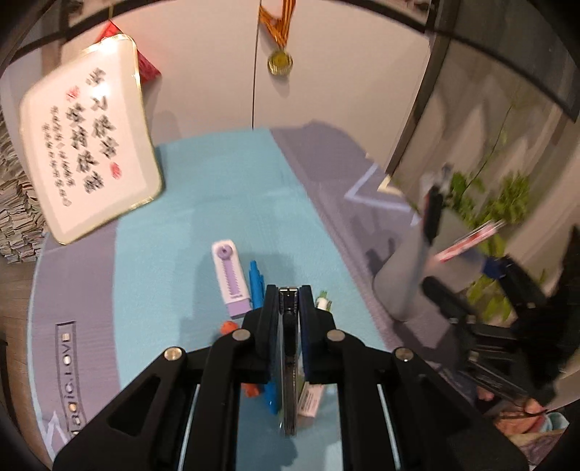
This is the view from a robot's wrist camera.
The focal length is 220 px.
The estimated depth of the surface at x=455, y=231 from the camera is 16.3 centimeters.
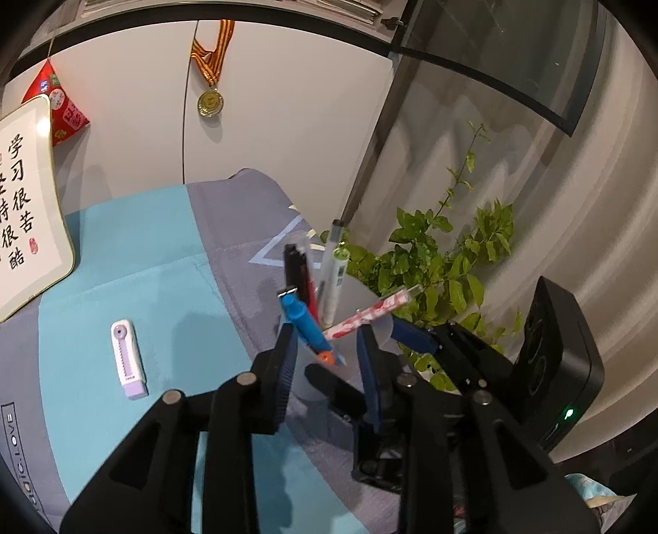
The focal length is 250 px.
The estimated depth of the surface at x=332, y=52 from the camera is 43.8 centimeters.
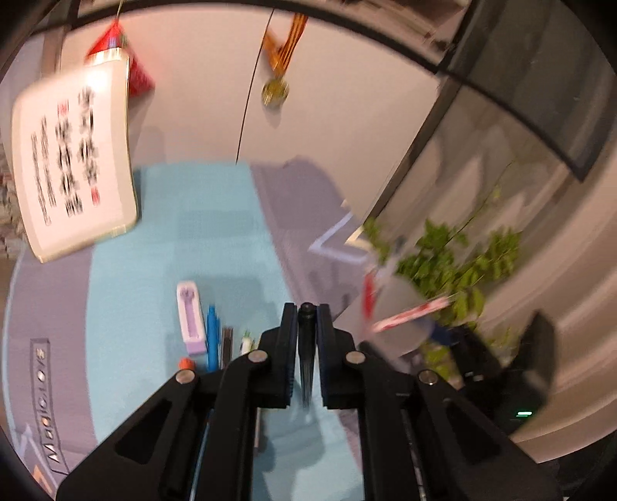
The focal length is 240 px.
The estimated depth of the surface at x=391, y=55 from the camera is 42.5 centimeters.
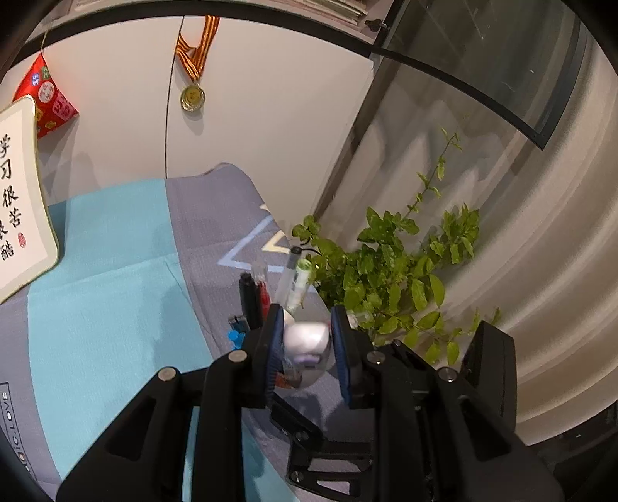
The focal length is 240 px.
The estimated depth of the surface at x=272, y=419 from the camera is 12.1 centimeters.
